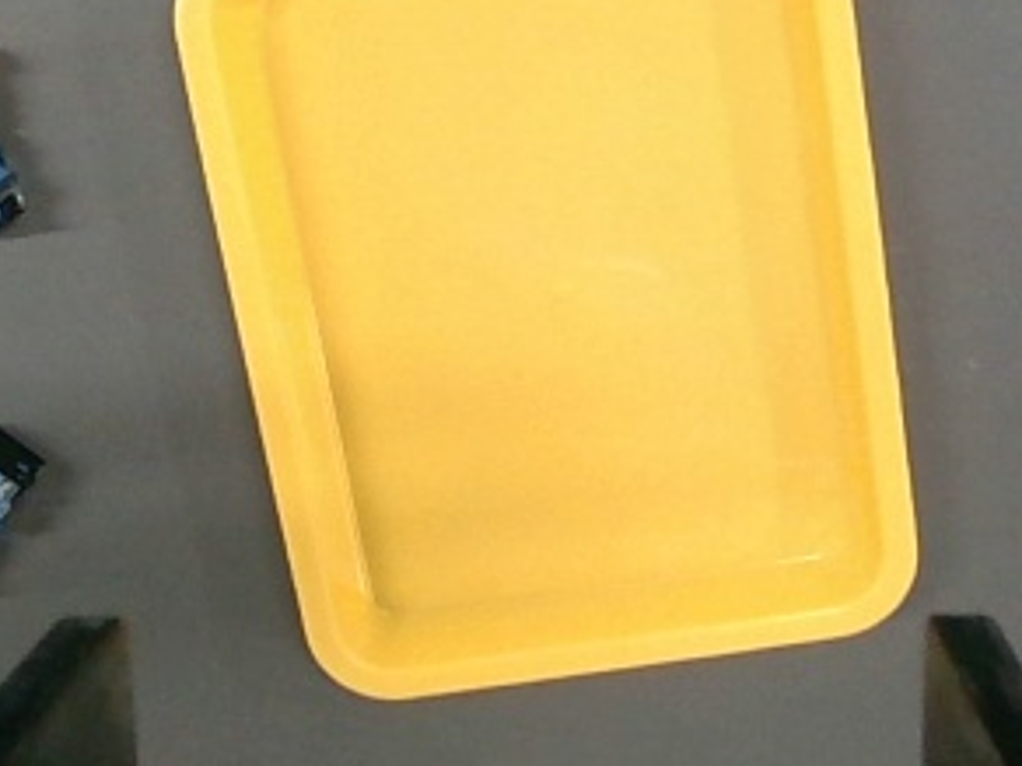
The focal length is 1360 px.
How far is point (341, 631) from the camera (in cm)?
58.2
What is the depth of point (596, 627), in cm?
59.0
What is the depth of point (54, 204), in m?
0.579
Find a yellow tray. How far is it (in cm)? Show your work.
Pixel: (537, 131)
Edge pixels: (238, 326), (875, 231)
Apparent span = sqrt((875 - 238)**2 + (326 - 231)**2) = 644 px
Real span ~ 26.2 cm
Depth = focal length * real span / apparent span = 1360 * 26.2 / 644 = 55.3 cm
